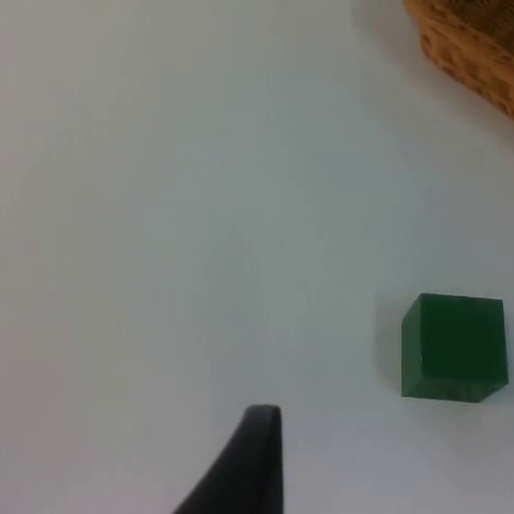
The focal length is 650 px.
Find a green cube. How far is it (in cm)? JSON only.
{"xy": [452, 334], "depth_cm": 36.8}
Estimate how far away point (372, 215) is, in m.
0.452
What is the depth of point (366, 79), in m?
0.502
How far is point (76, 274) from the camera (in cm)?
41.7
